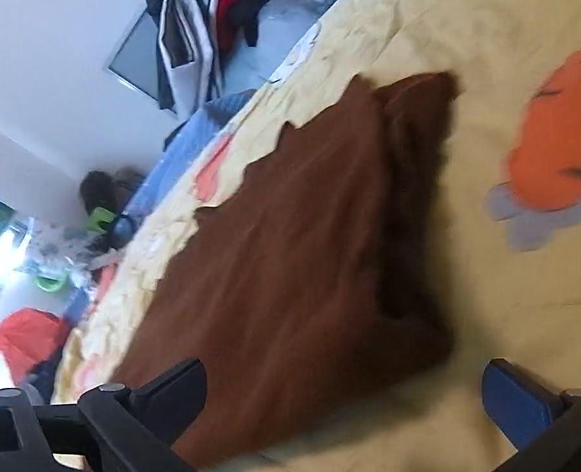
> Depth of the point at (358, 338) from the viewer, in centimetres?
Somewhere near 14.2 centimetres.
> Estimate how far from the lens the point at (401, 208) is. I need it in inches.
Roughly 7.5 inches from the viewpoint.
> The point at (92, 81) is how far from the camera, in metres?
Looks like 2.576 metres.
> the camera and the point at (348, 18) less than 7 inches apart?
Nope.
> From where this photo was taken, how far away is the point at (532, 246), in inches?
5.2 inches from the camera.
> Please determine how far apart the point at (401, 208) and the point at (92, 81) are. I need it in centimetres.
It comes to 284.0 centimetres.
